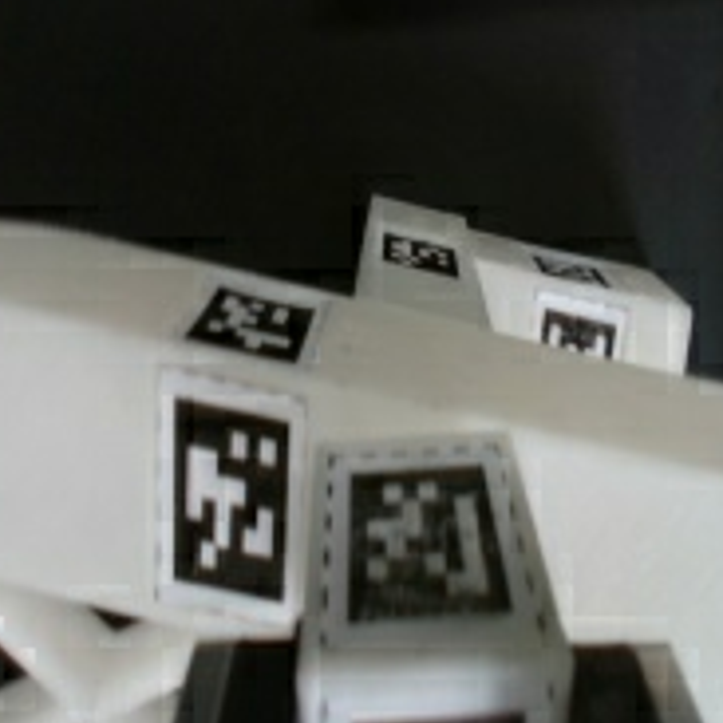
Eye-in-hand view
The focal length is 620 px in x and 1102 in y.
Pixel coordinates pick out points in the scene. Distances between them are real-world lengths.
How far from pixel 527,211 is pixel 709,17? 6.1 cm.
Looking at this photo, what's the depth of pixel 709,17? 18.3 cm.
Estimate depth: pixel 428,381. 10.9 cm.
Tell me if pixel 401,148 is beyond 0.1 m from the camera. Yep.
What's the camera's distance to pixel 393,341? 11.6 cm.
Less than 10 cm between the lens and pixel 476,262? Nope.
